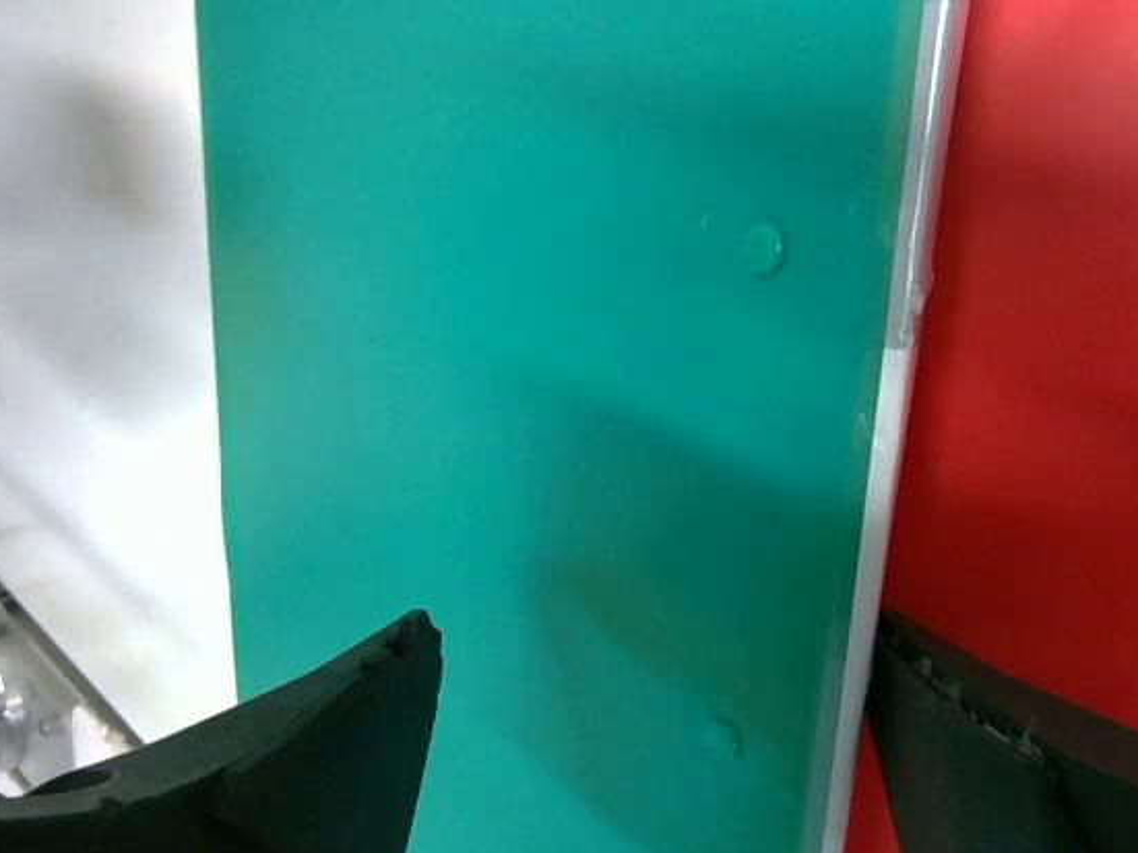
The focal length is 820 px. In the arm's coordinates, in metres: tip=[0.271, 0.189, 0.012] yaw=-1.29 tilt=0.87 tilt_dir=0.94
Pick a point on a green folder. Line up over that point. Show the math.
Green folder: pixel (527, 414)
Going straight down, the gripper lands at: (671, 618)
Gap right in the image ≈ -0.036 m
Gap up in the image ≈ 0.036 m
Image right, in the arm's axes = (cos(yaw), sin(yaw)) = (cos(-1.29), sin(-1.29)) = (0.277, -0.961)
Image up, in the arm's axes = (-sin(yaw), cos(yaw)) = (0.961, 0.277)
Move = gap right * image right + gap up * image up = -0.036 * (0.277, -0.961) + 0.036 * (0.961, 0.277) = (0.025, 0.045) m
Target = tip + move = (0.271, 0.189) + (0.025, 0.045) = (0.296, 0.234) m
Distance to move = sqrt(0.025^2 + 0.045^2) = 0.051 m
Lined up to begin with (within 0.02 m)? 0.051 >= 0.02, so no
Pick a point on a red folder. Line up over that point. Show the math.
Red folder: pixel (1124, 352)
Going straight down, the gripper lands at: (671, 618)
Gap right in the image ≈ 0.070 m
Gap up in the image ≈ 0.049 m
Image right, in the arm's axes = (cos(yaw), sin(yaw)) = (cos(-1.29), sin(-1.29)) = (0.277, -0.961)
Image up, in the arm's axes = (-sin(yaw), cos(yaw)) = (0.961, 0.277)
Move = gap right * image right + gap up * image up = 0.070 * (0.277, -0.961) + 0.049 * (0.961, 0.277) = (0.066, -0.054) m
Target = tip + move = (0.271, 0.189) + (0.066, -0.054) = (0.337, 0.135) m
Distance to move = sqrt(0.066^2 + (-0.054)^2) = 0.085 m
Lined up to begin with (within 0.02 m)? 0.085 >= 0.02, so no
